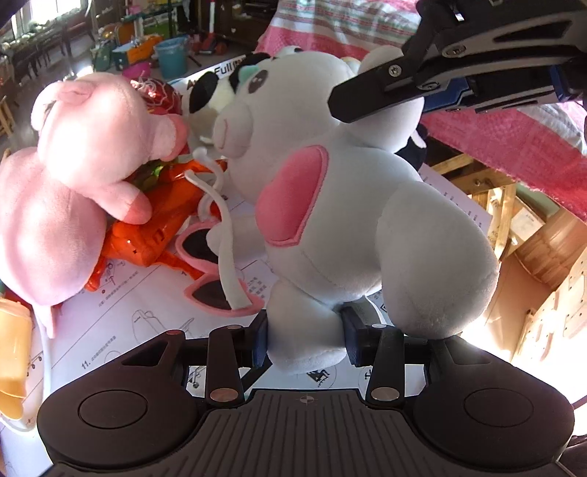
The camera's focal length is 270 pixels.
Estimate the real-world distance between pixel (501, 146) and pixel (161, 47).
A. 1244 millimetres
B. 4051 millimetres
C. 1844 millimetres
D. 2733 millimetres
C.
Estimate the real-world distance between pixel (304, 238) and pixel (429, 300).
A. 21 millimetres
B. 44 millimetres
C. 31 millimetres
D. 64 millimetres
D.
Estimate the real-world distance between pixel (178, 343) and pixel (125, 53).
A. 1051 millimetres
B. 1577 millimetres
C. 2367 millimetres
C.
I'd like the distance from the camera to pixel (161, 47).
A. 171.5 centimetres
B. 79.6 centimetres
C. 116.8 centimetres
C.
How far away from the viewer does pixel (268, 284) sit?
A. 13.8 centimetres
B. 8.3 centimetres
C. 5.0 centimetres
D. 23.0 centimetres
D.
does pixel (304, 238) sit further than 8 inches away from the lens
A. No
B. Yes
A.
